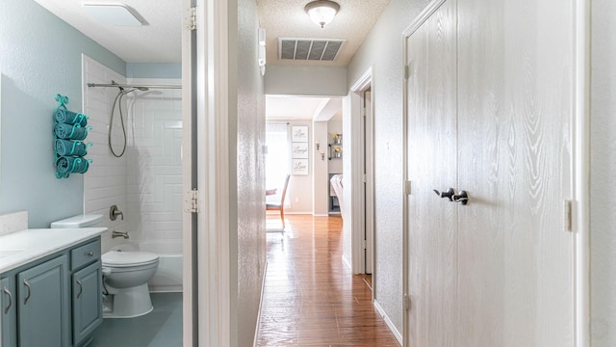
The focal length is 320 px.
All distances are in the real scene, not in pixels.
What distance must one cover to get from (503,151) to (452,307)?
0.80 meters

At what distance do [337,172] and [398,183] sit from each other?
6.19 m

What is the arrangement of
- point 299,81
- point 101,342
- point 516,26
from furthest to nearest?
point 299,81 → point 101,342 → point 516,26

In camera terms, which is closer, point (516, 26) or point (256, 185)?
point (516, 26)

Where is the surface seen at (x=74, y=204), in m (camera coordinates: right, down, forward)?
(-1.98, 0.27, 2.74)

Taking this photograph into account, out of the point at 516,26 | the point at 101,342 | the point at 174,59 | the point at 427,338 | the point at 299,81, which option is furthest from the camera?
the point at 299,81

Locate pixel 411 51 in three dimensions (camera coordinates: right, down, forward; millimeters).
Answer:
(662, -780, 2066)

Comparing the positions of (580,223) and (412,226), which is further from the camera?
(412,226)

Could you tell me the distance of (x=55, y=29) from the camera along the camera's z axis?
2.47 meters

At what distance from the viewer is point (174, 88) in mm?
3252

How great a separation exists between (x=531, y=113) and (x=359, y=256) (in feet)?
9.71

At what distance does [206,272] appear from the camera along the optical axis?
4.11ft

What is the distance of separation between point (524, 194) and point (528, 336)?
46cm

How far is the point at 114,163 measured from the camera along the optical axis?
3305 mm

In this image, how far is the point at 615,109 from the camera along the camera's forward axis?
771 mm

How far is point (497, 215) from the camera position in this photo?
1216 millimetres

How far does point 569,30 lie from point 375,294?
2.51 metres

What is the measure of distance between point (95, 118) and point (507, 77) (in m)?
3.32

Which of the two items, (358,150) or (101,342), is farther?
(358,150)

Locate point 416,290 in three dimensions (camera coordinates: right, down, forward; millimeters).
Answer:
(674, 728, 2008)

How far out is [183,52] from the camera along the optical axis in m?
1.29

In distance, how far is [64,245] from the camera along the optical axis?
188cm

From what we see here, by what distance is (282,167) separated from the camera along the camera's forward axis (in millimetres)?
8328
